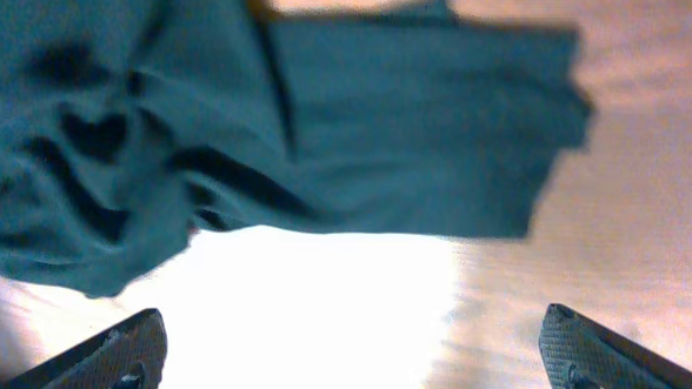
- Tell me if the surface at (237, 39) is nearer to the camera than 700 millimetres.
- yes
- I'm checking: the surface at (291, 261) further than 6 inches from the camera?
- yes
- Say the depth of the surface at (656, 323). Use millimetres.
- 312 millimetres
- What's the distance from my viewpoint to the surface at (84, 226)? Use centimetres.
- 29.1 centimetres
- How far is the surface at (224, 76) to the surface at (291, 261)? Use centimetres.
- 16.7 centimetres
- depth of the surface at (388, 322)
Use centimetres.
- 35.4 centimetres
